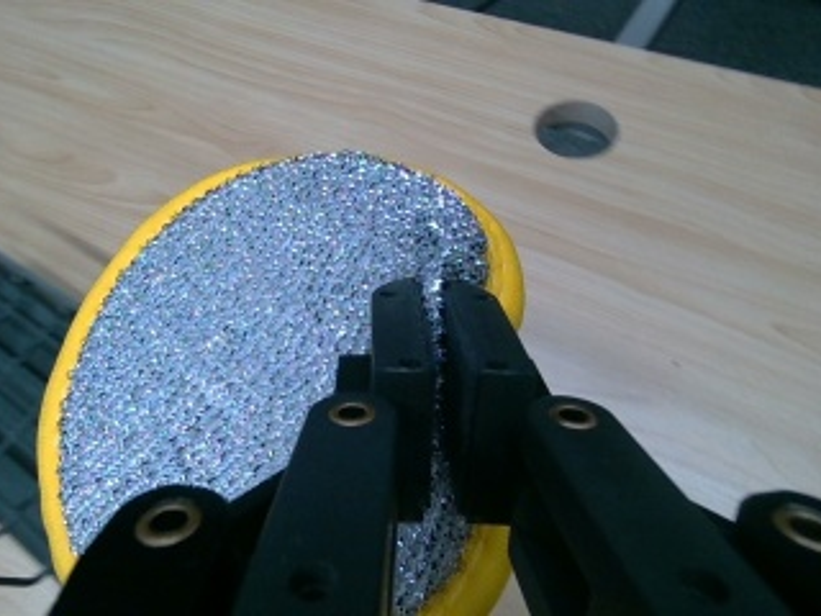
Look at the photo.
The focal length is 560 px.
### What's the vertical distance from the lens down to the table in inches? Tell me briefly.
It's 10.0 inches up.

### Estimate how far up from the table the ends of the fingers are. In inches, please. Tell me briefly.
I'd estimate 6.0 inches.

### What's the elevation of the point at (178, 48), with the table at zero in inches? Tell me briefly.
It's 0.0 inches up.

